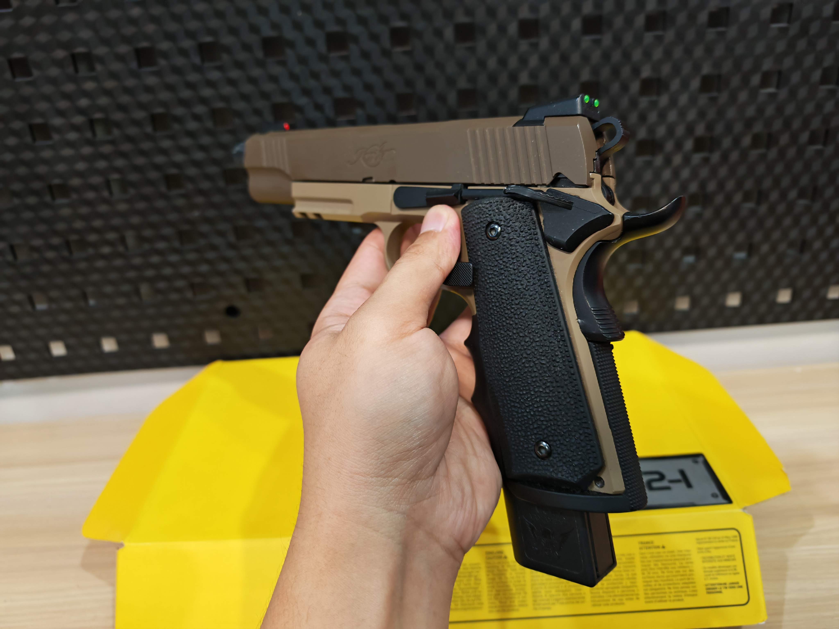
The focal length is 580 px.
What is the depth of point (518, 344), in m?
0.241
